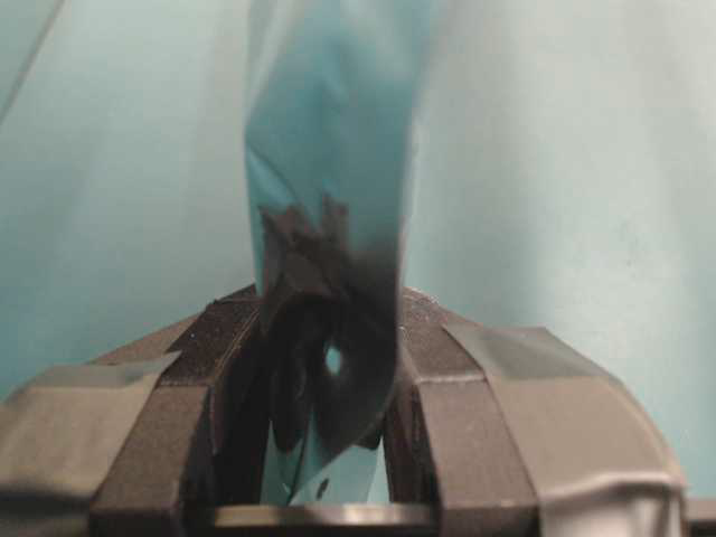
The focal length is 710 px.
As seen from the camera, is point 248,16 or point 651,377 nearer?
point 651,377

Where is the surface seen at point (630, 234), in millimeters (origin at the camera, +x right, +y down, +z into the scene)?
(79, -8, 196)

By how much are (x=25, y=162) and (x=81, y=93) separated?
30mm

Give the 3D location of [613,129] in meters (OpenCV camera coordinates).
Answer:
(0.082, -0.041, 0.216)

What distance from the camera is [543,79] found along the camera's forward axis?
0.745ft

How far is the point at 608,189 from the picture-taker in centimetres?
20.4

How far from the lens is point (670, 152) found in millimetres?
211

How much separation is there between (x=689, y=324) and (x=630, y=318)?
1.5cm

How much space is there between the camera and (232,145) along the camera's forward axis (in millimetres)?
208

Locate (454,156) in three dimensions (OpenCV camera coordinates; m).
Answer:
(0.032, -0.032, 0.210)

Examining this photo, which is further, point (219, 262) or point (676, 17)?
point (676, 17)

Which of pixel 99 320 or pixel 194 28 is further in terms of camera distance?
pixel 194 28

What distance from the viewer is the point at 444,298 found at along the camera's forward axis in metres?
0.184

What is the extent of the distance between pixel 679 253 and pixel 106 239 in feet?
0.507

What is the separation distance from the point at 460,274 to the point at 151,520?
132 mm

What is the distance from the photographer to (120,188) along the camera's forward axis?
0.200 metres

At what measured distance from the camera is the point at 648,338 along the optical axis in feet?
0.587

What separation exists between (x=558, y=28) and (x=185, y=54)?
0.125m

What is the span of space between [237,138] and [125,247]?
47mm

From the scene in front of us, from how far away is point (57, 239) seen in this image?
19.1 centimetres

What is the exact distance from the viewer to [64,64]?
8.93 inches
